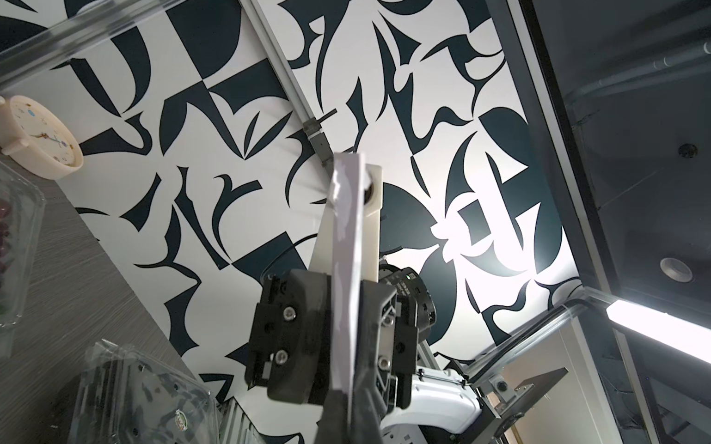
Q1. If I'm looking through this camera, how far away is point (496, 330)?
A1. 0.828 m

Q2. How much farther from the camera is point (444, 164) than point (8, 386)?
A2. 0.449 m

Q3. Depth reading at point (202, 244)?
A3. 0.647 m

Q4. Is it the case that point (223, 212) is closer to the camera than point (427, 216)?
A4. yes

Q5. Is point (348, 310) less than 0.038 m out from the lens?
A5. no

Q6. How far is point (348, 310) located from point (223, 212)?
A6. 0.633 m

